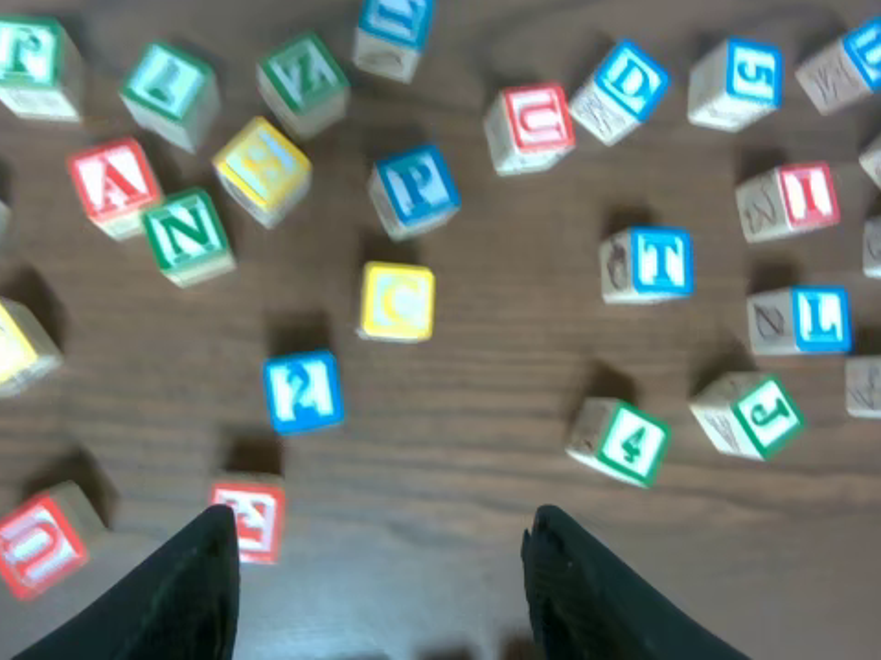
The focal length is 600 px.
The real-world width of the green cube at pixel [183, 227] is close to 3.0 cm.
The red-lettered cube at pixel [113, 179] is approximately 3.1 cm in width.
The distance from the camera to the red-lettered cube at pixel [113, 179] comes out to 24.8 cm.
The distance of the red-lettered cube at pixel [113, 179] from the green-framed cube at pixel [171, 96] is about 4.4 cm.
